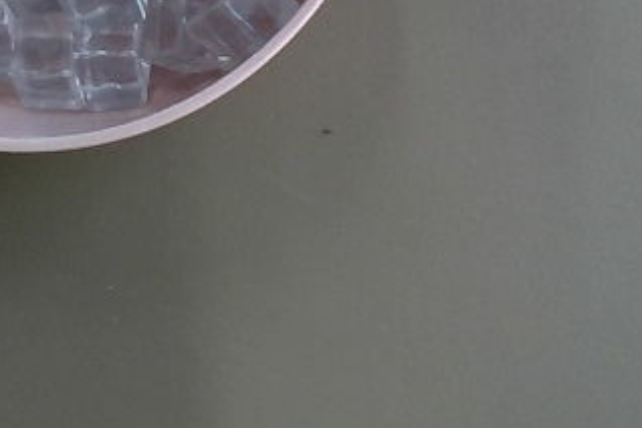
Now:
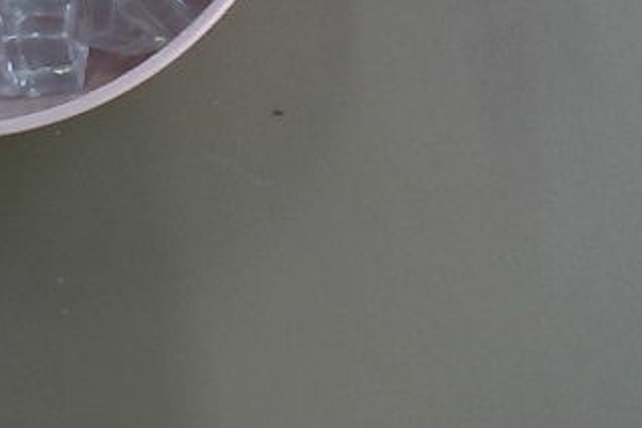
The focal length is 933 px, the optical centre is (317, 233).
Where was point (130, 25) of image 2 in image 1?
[195, 45]
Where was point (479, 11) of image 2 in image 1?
[526, 39]
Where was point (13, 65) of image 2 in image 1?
[80, 80]
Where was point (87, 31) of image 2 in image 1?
[154, 50]
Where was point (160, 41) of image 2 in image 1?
[224, 61]
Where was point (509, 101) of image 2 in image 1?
[553, 127]
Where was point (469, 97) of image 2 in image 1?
[514, 122]
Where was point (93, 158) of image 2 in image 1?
[147, 171]
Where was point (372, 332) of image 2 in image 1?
[413, 348]
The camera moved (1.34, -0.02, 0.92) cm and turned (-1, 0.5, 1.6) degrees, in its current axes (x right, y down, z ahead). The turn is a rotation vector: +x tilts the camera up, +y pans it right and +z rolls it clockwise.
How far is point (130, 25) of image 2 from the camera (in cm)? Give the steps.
In image 1: (195, 45)
Lens distortion: small
With the camera's turn undone = (195, 45) rotated by (1, -0.5, -1.6) degrees = (181, 31)
Parallax in x = 181 − 130 = 51 px
Pixels from centre = 181 − 317 = -136 px
Depth = (focal length × move right − pixels from centre × move ahead) / parallax = (933 × 1.34 − (-136) × 0.92) / 51 = (1250.22 − (-125.12)) / 51 = 1375.34 / 51 = 27.0 cm
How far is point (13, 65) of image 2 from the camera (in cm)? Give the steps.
In image 1: (80, 80)
Lens distortion: small
With the camera's turn undone = (80, 80) rotated by (1, -0.5, -1.6) degrees = (66, 70)
Parallax in x = 66 − 13 = 53 px
Pixels from centre = 66 − 317 = -251 px
Depth = (focal length × move right − pixels from centre × move ahead) / parallax = (933 × 1.34 − (-251) × 0.92) / 53 = (1250.22 − (-230.92)) / 53 = 1481.14 / 53 = 27.9 cm
